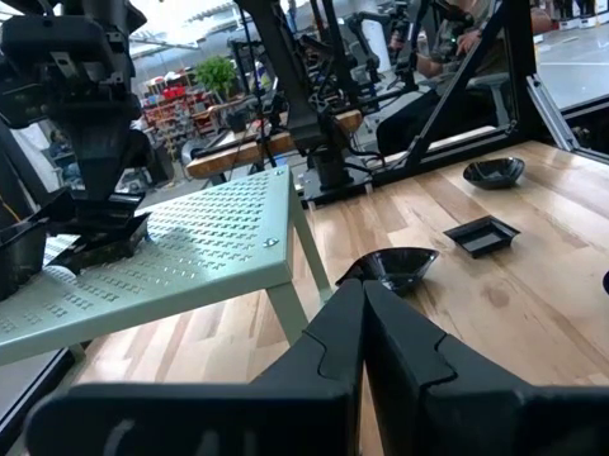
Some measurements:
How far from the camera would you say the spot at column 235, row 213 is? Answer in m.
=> ~0.352 meters
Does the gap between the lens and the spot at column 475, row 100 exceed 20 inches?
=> Yes
